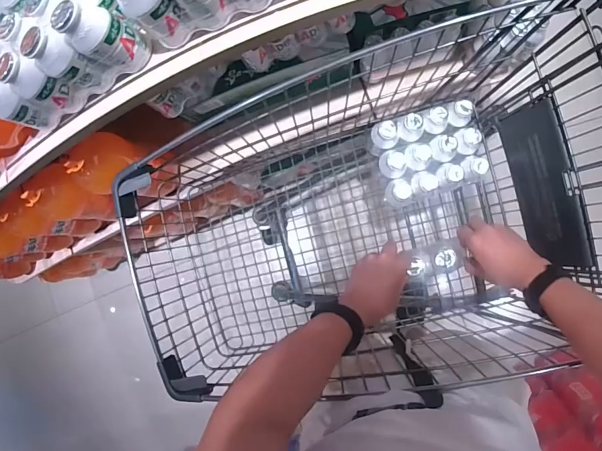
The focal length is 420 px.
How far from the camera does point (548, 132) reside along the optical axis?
51.3 cm

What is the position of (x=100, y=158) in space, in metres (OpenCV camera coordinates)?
(-0.344, -0.109, 0.634)

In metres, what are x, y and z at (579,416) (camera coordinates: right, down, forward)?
(0.725, 0.532, 0.847)

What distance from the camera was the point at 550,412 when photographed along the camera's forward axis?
89.5 cm

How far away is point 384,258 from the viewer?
0.546 metres

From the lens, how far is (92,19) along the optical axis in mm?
342

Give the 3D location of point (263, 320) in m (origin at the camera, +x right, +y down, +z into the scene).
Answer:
(-0.080, 0.192, 0.834)

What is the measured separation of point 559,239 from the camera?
53.9 centimetres

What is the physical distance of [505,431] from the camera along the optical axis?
0.334m

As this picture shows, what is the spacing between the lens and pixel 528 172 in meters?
0.582

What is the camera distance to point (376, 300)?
0.514 meters

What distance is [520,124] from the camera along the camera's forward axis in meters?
0.572
